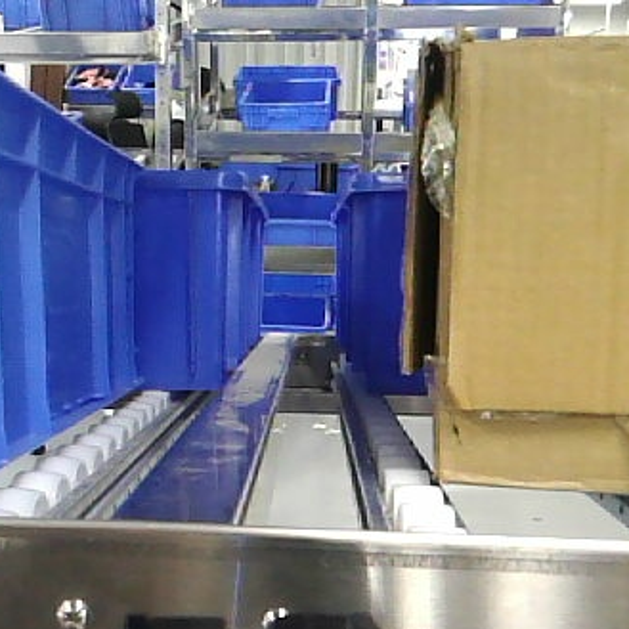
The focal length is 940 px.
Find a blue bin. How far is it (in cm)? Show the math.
Pixel: (199, 220)
Edge pixels: (198, 171), (198, 389)
Span in the image = 389 - 171 = 218 px
True span: about 16.9 cm
Distance from the camera = focal length * true span / span in the image = 940 * 16.9 / 218 = 72.9 cm
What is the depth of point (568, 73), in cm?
38.5
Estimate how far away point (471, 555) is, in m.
0.25
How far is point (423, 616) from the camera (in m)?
0.26
